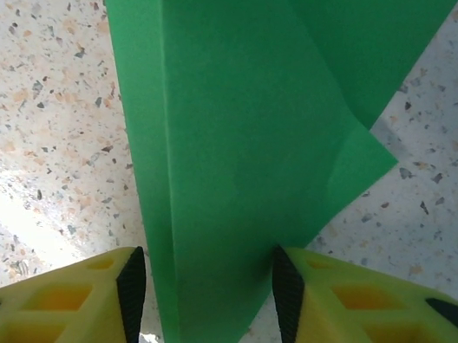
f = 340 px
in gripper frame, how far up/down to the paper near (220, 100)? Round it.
4 centimeters up.
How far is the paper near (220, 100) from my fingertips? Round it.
4 centimeters.
